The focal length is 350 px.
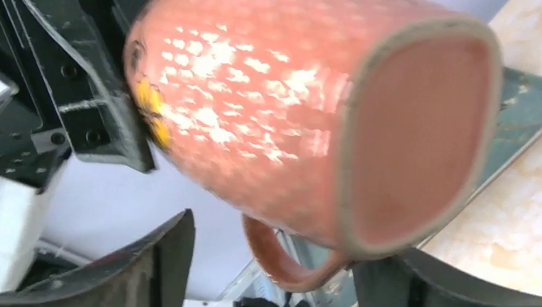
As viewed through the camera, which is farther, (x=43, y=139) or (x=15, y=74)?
(x=15, y=74)

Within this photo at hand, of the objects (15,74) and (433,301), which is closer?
(433,301)

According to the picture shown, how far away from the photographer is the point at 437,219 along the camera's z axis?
78 mm

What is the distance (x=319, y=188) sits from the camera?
0.212 feet

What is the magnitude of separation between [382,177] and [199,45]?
0.171ft

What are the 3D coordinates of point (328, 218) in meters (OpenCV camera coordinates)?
(0.011, 0.012, 0.066)

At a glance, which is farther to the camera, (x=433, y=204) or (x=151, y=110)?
(x=151, y=110)

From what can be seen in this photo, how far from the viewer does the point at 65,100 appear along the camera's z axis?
0.146m

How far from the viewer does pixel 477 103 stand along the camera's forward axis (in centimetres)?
7.1

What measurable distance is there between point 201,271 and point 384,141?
796 mm

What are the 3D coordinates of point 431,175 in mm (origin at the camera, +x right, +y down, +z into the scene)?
(34, 5, 72)

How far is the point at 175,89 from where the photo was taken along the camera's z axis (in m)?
0.091

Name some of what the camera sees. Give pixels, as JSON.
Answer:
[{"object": "handle", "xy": [286, 262]}]

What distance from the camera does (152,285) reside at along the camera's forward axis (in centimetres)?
9.6

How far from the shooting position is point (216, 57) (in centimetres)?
8.0

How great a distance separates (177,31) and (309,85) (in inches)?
1.89

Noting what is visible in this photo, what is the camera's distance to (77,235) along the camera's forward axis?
701 millimetres

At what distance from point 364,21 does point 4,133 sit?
264 mm
